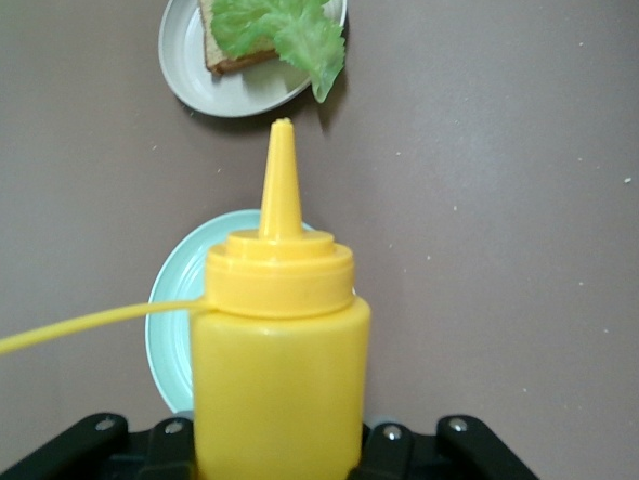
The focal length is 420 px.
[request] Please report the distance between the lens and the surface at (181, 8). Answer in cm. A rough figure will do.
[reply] 44 cm.
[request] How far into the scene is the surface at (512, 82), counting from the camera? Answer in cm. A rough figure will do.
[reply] 36 cm.
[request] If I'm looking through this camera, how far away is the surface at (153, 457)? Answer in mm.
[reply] 101 mm.
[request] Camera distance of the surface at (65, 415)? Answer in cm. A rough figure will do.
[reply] 42 cm.
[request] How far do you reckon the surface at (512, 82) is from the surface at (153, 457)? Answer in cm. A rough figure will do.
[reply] 38 cm.
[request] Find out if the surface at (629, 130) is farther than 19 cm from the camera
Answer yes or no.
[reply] Yes.
